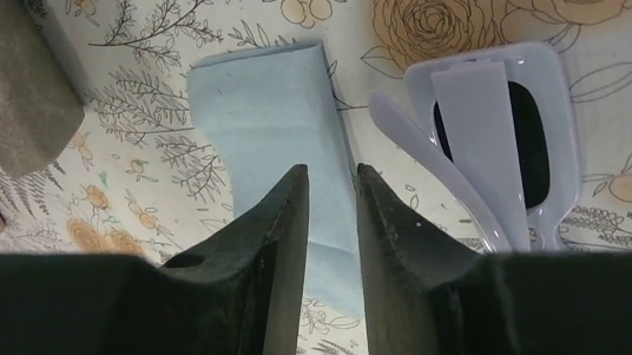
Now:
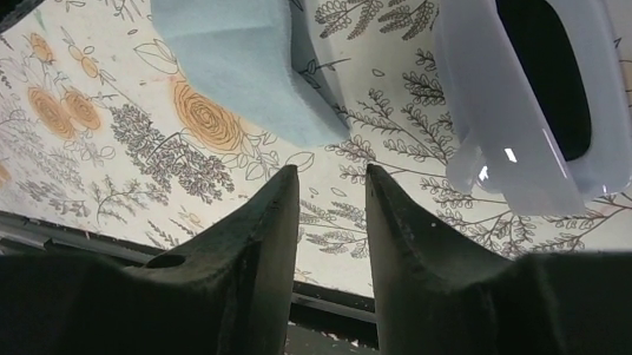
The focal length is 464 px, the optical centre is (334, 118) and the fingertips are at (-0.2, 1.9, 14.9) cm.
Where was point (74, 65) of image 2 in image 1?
[131, 216]
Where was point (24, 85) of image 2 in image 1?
[65, 216]
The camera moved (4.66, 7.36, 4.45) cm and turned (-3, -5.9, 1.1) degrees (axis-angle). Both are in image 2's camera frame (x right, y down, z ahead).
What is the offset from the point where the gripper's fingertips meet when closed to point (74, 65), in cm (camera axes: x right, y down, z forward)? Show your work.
In image 1: (131, 216)
Lens distortion: small
Without the rotation = (131, 216) rotated by (3, 5.9, -1.1) degrees = (189, 191)
Disparity in y = 191 − 65 = 126 px
Pixels from centre = 191 − 118 = 73 px
Depth = (focal length × move down − pixels from centre × move ahead) / disparity = (464 × 7.36 − 73 × 4.45) / 126 = (3415.04 − 324.85) / 126 = 3090.19 / 126 = 24.5 cm
Right of the camera ≈ -13.9 cm
Down from the camera ≈ -2.8 cm
From the fingertips = (right, down, depth) − fingertips = (-13.9, -2.8, 24.5) − (-0.2, 1.9, 14.9) = (-13.7, -4.7, 9.6) cm
Would closing now pinch that exact spot? no
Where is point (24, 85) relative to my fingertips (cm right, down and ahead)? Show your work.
In image 1: (65, 216)
Lens distortion: small
Without the rotation = (65, 216) rotated by (3, 5.9, -1.1) degrees = (129, 191)
Disparity in y = 191 − 85 = 106 px
Pixels from centre = 191 − 118 = 73 px
Depth = (focal length × move down − pixels from centre × move ahead) / disparity = (464 × 7.36 − 73 × 4.45) / 106 = (3415.04 − 324.85) / 106 = 3090.19 / 106 = 29.2 cm
Right of the camera ≈ -19.8 cm
Down from the camera ≈ -2.1 cm
From the fingertips = (right, down, depth) − fingertips = (-19.8, -2.1, 29.2) − (-0.2, 1.9, 14.9) = (-19.6, -4.0, 14.3) cm
Would closing now pinch that exact spot? no
